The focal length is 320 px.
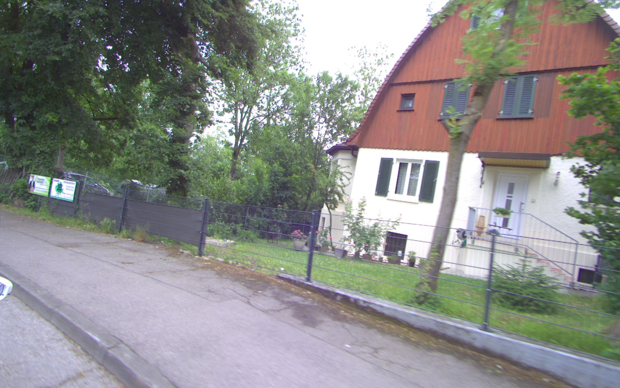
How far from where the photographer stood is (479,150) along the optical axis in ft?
35.5

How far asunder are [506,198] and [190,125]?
32.8ft

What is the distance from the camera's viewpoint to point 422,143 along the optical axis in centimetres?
1190

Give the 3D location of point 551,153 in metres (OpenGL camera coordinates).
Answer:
(6.63, 1.30, -8.79)

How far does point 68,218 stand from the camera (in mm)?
7637

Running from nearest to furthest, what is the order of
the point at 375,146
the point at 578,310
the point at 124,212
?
1. the point at 578,310
2. the point at 124,212
3. the point at 375,146

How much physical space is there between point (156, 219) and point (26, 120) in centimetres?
732

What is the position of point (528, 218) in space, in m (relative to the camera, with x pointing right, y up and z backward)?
(6.65, -0.45, -9.75)

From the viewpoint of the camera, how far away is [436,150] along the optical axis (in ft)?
38.1

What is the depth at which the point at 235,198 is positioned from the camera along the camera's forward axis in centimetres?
1613

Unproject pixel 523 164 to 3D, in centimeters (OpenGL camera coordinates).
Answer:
(660, 113, -990)

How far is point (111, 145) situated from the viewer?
41.1ft

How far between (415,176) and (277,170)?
713cm

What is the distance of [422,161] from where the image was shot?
475 inches

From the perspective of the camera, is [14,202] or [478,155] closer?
[14,202]

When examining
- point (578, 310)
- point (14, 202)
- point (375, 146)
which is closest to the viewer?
point (578, 310)

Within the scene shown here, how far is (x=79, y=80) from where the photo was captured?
8.65 meters

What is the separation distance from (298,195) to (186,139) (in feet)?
38.6

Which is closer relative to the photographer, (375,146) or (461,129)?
(461,129)

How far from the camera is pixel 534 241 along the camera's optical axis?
31.7 feet

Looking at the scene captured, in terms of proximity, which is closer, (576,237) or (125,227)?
(125,227)

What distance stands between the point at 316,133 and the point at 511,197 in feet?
37.4

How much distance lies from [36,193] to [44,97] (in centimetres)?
259
